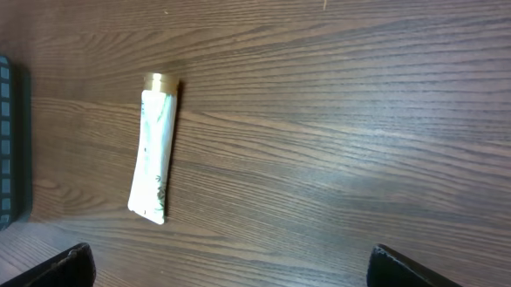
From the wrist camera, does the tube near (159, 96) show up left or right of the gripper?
left
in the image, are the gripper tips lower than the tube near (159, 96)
yes
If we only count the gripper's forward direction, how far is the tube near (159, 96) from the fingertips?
0.313 m
